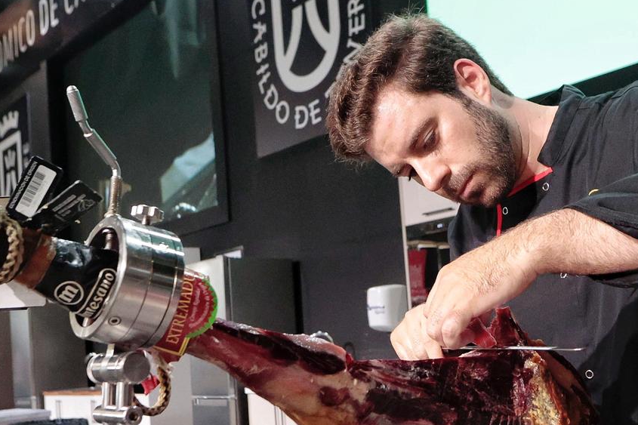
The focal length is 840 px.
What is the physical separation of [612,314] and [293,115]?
3.72 m

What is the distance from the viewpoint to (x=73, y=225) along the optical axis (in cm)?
66

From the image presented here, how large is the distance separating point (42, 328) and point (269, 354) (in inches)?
253

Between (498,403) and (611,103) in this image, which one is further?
(611,103)

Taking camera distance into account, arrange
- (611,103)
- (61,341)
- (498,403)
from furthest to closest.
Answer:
(61,341) > (611,103) > (498,403)

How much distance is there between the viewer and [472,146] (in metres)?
1.38

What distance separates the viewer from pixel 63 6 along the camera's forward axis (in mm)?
7248

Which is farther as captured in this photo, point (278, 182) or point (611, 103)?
point (278, 182)

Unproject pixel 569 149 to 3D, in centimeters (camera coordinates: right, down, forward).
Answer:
(41, -10, 134)

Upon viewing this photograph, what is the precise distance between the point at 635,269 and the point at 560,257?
7 cm

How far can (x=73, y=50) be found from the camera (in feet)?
24.3

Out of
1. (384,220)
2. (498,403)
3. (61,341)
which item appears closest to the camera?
(498,403)

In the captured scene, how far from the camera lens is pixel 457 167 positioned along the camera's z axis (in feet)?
4.60

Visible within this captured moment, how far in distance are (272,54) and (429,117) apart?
372 centimetres

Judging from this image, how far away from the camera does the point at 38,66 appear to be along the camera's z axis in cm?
778

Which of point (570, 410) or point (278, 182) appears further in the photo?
point (278, 182)

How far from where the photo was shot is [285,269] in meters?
4.92

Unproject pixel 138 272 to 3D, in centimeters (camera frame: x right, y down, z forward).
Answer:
(-13, 5, 63)

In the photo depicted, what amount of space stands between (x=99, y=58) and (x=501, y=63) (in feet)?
14.7

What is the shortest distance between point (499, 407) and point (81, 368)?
6390 mm

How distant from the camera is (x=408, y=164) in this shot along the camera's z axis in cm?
147

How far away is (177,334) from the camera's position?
68 cm

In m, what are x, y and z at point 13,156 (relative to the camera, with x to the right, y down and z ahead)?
(-2.82, -0.50, 8.11)
